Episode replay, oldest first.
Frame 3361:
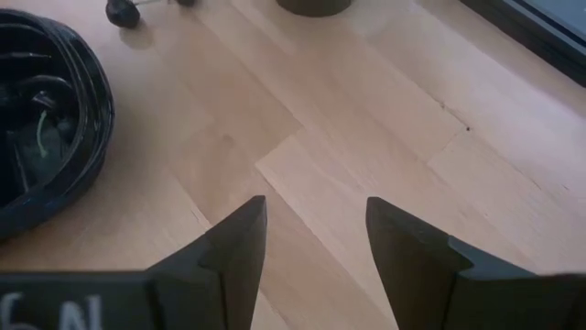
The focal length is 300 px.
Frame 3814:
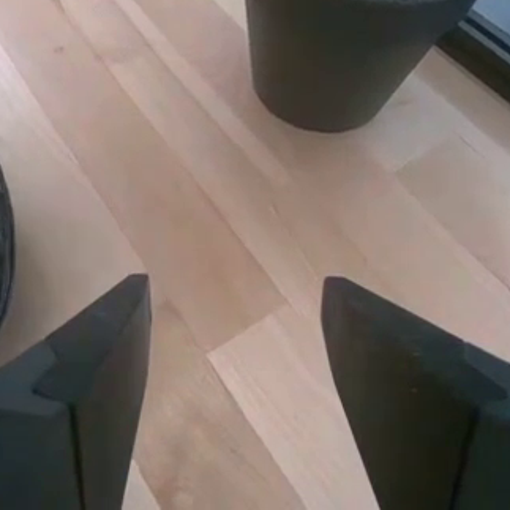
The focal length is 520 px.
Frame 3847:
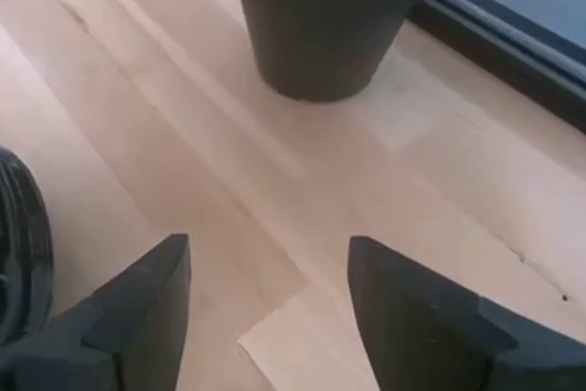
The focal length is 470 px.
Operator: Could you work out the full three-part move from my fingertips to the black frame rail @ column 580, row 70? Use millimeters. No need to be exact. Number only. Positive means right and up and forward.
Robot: (+208, +21, +206)
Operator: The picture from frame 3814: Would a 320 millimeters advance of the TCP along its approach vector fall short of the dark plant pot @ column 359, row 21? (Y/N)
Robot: N
